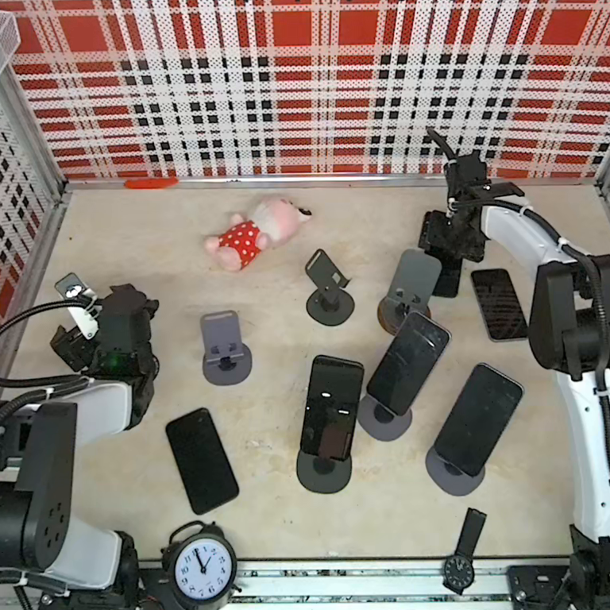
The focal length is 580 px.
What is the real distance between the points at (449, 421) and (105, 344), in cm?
47.4
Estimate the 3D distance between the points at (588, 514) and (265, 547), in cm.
41.2
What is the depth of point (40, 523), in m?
0.441
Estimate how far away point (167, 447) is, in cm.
87.8
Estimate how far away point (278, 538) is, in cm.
80.3
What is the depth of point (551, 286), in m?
0.657
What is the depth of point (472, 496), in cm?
83.8
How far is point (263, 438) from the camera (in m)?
0.889
